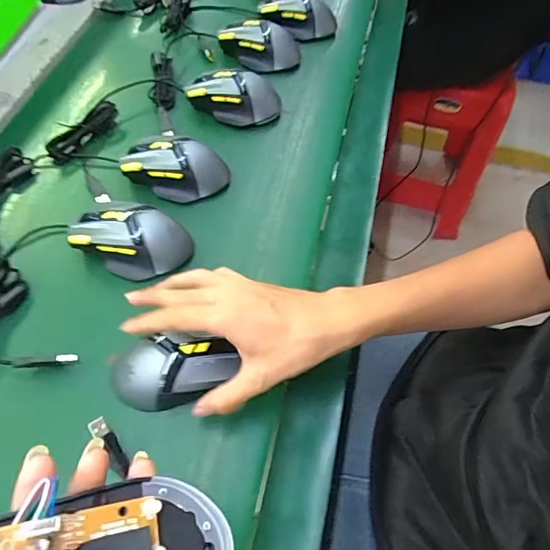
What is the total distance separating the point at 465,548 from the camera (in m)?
0.334

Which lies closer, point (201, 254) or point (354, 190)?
point (201, 254)

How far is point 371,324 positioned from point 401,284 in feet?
0.184

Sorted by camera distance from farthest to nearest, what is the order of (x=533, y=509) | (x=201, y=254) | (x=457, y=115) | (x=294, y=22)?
(x=457, y=115), (x=294, y=22), (x=201, y=254), (x=533, y=509)

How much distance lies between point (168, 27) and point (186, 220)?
0.347m

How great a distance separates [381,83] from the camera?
63.1cm

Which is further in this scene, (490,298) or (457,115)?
(457,115)

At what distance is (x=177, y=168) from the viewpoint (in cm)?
46.9

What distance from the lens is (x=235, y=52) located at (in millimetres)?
613

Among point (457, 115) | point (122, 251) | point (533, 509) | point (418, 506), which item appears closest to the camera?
point (533, 509)

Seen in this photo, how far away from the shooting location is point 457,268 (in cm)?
38.7

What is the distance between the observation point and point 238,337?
1.079 feet

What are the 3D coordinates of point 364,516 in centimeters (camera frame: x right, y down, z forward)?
(8.6, 23.2, 42.5)

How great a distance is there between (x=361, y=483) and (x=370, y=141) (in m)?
0.386

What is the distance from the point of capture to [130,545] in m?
0.187

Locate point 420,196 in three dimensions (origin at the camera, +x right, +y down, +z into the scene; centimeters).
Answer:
(42.0, -22.7, 127.9)

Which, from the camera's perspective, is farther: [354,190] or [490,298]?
[354,190]

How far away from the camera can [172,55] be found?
608 millimetres

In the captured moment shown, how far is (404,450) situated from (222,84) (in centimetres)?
44.7

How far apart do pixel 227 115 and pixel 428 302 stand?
1.120 feet

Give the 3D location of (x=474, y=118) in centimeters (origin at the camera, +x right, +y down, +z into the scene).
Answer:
(48.3, -37.7, 107.4)

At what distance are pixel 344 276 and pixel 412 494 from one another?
204mm

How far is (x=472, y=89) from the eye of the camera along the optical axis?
3.426ft
